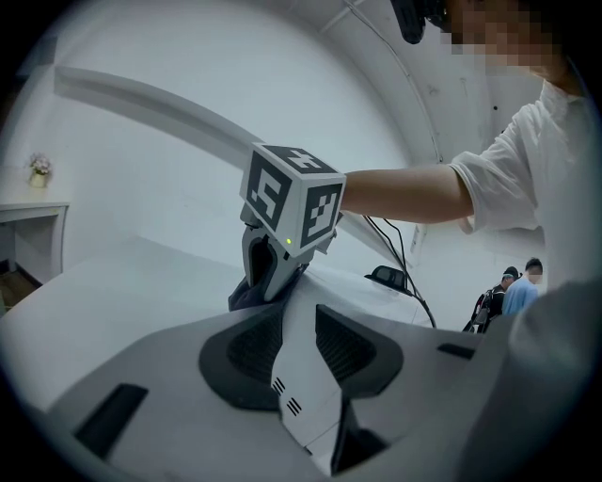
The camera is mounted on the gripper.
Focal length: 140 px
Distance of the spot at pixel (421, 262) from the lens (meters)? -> I'd say 2.665 m.
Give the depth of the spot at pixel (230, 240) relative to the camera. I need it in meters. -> Depth: 0.826 m.
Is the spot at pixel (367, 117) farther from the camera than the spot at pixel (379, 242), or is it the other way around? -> I think the spot at pixel (379, 242).
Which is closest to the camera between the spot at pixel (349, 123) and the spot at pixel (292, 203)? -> The closer one is the spot at pixel (292, 203).
